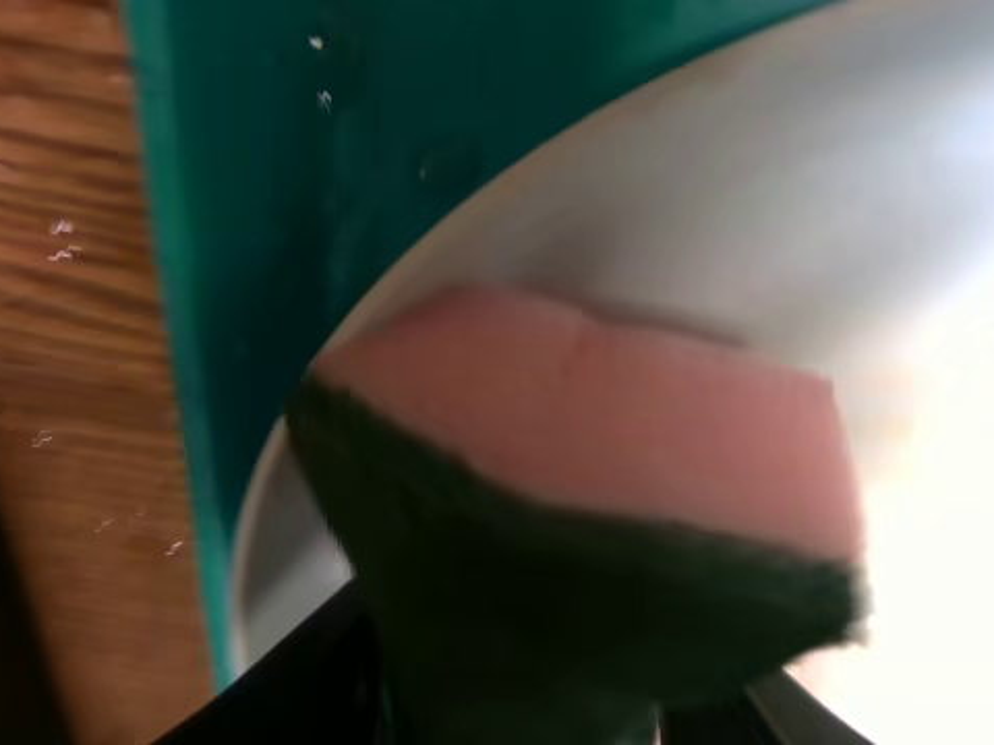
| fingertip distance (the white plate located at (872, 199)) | 72 millimeters. |
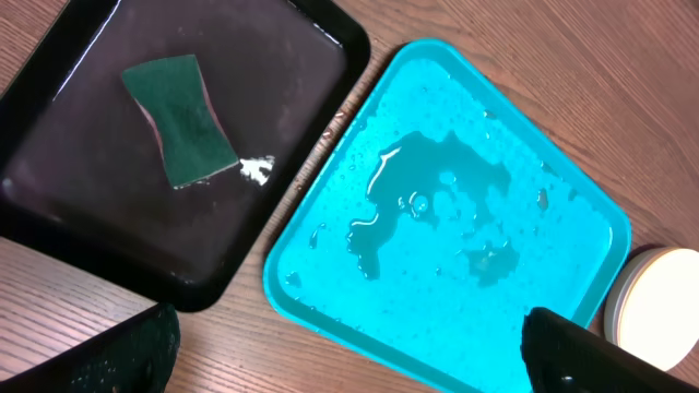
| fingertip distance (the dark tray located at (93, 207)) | 272 millimeters. |
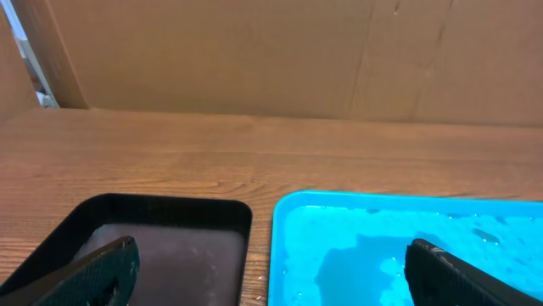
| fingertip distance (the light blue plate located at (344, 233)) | 247 millimeters. |
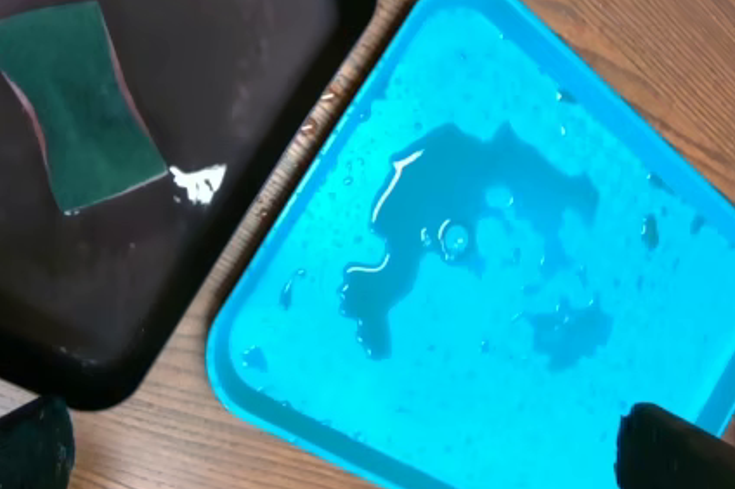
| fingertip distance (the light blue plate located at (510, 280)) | 314 millimeters. |
